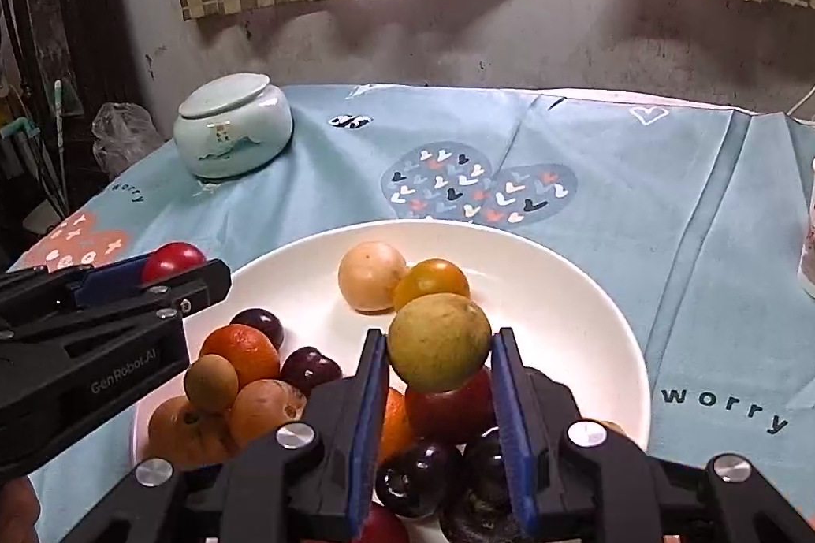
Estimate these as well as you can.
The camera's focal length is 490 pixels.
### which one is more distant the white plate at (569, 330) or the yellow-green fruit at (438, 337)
white plate

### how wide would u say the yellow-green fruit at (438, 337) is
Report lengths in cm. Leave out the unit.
2.4

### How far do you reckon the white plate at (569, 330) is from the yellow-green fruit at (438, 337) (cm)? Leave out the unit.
15.9

